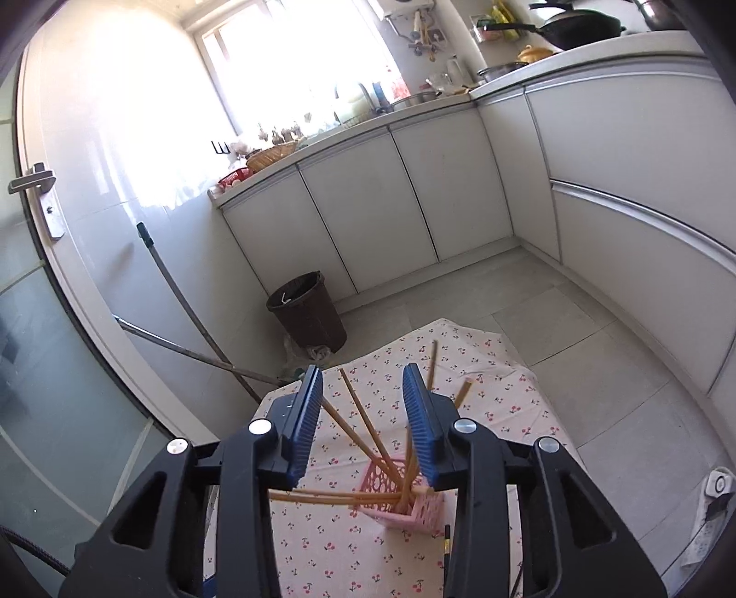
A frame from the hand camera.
Which of the point at 516,111 and the point at 482,254 is the camera farther from?
The point at 482,254 is the farther one.

Give me the range from the camera to the point at 505,409. I need it in inches.
That's 14.8 inches.

Depth to the point at 239,146, please. I need it in inches.
Estimated at 55.4 inches.

distance from camera to the point at 324,242, in inches?
Close to 47.5 inches.

The point at 574,426 and the point at 210,464: which is further from the camera?
I'd go with the point at 574,426.

